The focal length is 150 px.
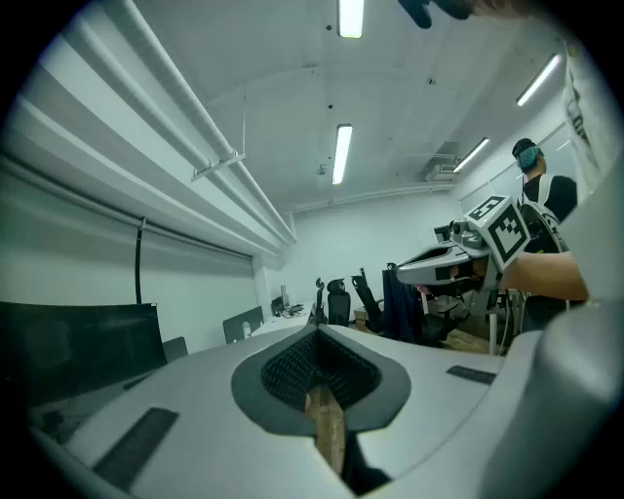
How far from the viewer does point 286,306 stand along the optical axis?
2661 millimetres

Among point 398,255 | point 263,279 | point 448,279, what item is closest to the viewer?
point 448,279

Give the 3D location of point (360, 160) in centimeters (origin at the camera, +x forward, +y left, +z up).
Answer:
(266.8, -94.1, 186.5)

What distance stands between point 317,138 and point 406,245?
2950 mm

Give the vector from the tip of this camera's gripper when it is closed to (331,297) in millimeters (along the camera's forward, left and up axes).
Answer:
(1724, -207, -546)

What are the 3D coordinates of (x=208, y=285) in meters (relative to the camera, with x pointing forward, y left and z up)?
(1.288, 1.075, -0.345)

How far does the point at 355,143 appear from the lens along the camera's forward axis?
2250 millimetres

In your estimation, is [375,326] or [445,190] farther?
[445,190]

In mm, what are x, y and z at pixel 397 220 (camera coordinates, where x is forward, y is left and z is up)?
(3315, -2044, 751)

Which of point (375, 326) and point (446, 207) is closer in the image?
point (375, 326)

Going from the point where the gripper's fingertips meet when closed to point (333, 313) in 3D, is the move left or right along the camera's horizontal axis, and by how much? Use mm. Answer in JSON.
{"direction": "right", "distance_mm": 228}

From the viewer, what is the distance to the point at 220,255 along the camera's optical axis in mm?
1614

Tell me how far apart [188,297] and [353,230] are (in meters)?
3.183

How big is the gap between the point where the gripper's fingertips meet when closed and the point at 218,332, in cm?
167.4

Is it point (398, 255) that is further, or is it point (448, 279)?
point (398, 255)

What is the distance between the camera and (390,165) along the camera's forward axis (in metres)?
2.902

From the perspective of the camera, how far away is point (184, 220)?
0.922 metres

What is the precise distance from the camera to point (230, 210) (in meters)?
1.468

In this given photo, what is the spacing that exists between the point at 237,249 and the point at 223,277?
46.2 cm

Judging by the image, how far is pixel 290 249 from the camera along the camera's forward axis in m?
3.352

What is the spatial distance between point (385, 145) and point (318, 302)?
3241mm

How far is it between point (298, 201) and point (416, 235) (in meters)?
2.999

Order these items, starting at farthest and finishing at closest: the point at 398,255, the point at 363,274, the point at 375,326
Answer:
the point at 398,255 > the point at 363,274 > the point at 375,326

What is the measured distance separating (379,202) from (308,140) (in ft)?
7.496

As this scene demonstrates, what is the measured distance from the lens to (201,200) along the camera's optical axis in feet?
3.413

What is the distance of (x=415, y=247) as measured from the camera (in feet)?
10.391

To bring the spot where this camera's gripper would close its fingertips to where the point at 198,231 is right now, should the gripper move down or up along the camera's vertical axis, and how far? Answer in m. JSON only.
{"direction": "up", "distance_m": 0.230}
